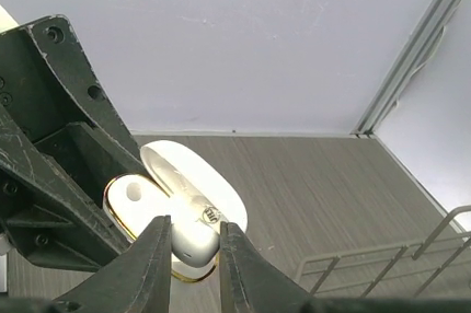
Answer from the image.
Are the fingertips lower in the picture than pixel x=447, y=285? Nope.
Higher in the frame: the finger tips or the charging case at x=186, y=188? The charging case at x=186, y=188.
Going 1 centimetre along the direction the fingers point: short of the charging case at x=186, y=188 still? Yep.
